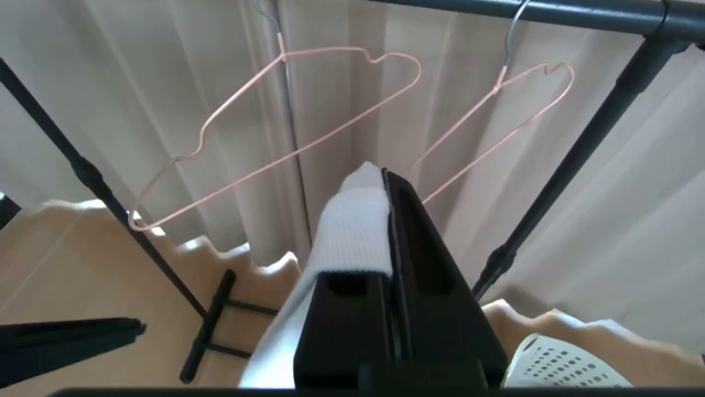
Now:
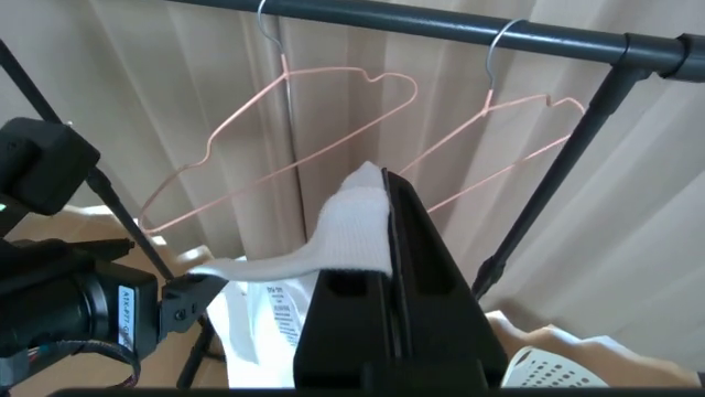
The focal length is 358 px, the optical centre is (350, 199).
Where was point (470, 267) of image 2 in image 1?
[477, 257]
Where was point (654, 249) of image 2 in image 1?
[665, 233]
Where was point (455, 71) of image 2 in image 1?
[462, 50]
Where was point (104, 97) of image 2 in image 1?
[96, 85]
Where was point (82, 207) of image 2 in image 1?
[75, 202]
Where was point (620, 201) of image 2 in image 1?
[631, 184]
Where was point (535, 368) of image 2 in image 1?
[541, 355]
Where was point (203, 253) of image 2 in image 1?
[202, 243]
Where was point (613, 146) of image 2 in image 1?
[626, 127]
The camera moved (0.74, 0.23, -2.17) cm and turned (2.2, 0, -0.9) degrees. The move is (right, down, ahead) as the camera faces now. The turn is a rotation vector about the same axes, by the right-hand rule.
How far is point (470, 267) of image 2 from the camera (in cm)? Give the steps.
Same point in image 1: (477, 257)
Lens distortion: small
Without the rotation = (477, 257) rotated by (-2.2, 0, 0.9) degrees = (477, 273)
Parallax in x = 477 − 470 = 7 px, too small to triangulate
Depth by eye ≈ 112.5 cm
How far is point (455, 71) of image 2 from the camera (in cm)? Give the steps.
Same point in image 1: (462, 50)
Lens distortion: small
Without the rotation = (462, 50) rotated by (-2.2, 0, 0.9) degrees = (463, 68)
Parallax in x = 463 − 455 = 8 px, too small to triangulate
Depth by eye ≈ 63.3 cm
